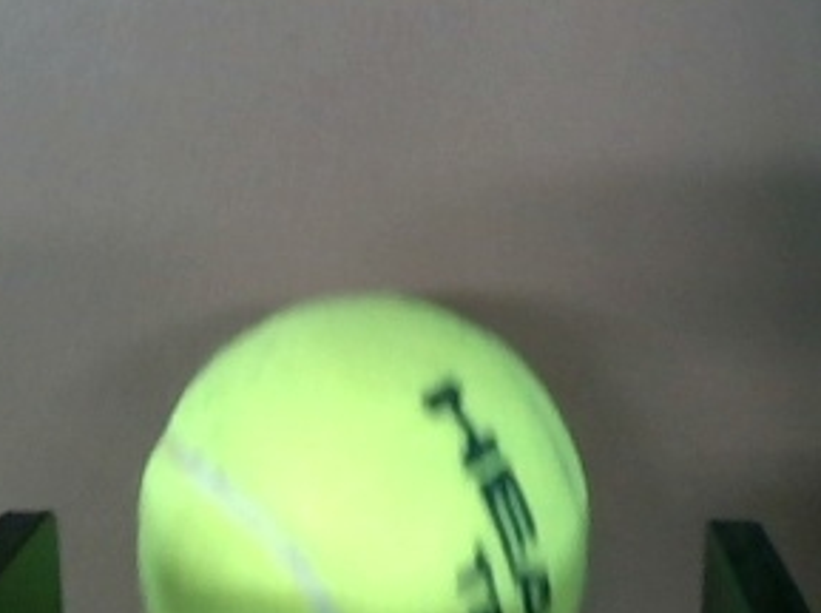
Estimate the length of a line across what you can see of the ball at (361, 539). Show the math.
True span ≈ 6.0 cm
Opposite edges: (140, 539), (586, 539)
Span in pixels = 586 - 140 = 446 px
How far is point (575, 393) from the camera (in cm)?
19.7
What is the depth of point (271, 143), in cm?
19.4
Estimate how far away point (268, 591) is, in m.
0.133
